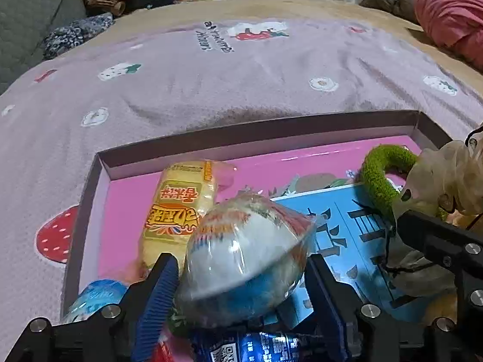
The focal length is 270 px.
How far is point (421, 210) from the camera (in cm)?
12.6
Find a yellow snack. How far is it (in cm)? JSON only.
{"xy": [179, 209], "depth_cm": 15.0}
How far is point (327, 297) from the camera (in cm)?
8.4
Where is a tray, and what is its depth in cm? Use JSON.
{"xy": [248, 127], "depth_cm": 20.5}
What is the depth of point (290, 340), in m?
0.10
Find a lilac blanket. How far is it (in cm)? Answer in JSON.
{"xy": [205, 80], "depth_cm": 30.6}
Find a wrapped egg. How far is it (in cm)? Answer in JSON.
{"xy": [244, 248], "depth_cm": 9.3}
